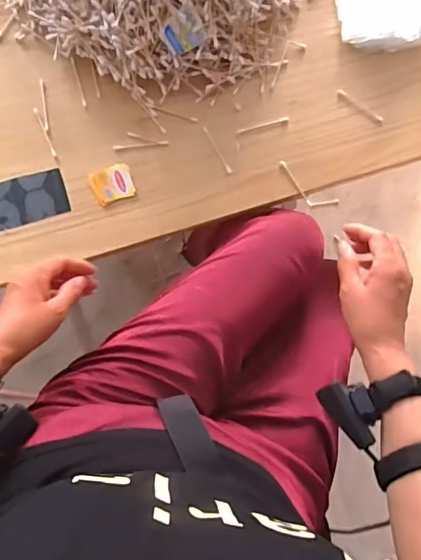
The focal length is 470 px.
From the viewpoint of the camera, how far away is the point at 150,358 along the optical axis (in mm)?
523

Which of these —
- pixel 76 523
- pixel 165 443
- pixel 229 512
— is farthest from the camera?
pixel 165 443

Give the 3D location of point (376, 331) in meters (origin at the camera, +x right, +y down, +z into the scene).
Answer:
(0.167, 0.052, 0.486)

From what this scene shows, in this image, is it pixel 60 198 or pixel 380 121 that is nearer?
pixel 60 198

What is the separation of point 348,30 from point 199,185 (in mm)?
308

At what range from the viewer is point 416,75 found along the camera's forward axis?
71.9 cm

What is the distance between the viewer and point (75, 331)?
3.618 feet

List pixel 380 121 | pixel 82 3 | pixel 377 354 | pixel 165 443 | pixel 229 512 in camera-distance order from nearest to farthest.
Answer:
pixel 229 512 < pixel 165 443 < pixel 377 354 < pixel 82 3 < pixel 380 121

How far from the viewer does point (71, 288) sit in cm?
52.6

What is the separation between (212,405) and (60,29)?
0.508 meters

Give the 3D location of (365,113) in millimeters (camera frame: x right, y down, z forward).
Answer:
(217, -234, 695)

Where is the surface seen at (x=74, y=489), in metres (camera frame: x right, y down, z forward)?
(-0.082, 0.126, 0.277)

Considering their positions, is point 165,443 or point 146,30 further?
point 146,30

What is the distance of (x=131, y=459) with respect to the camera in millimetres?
399

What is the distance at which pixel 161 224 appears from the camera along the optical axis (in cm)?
62.7

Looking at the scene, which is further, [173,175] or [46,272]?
[173,175]

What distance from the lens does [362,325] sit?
0.496 m

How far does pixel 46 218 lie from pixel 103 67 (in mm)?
210

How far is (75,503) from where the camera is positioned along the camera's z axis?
0.263 metres

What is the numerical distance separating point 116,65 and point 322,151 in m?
0.299

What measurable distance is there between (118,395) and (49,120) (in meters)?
0.379

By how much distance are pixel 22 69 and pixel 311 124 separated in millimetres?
403

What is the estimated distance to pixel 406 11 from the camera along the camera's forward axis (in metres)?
0.698
